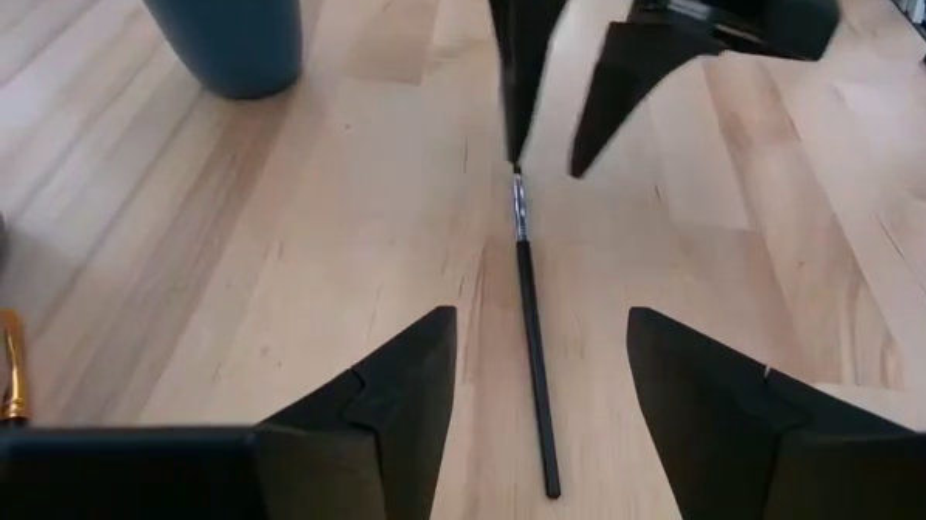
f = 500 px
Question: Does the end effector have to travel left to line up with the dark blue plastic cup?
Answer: yes

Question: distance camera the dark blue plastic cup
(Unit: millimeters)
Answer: about 221 mm

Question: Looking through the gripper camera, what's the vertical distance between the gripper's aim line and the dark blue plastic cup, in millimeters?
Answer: up 81 mm

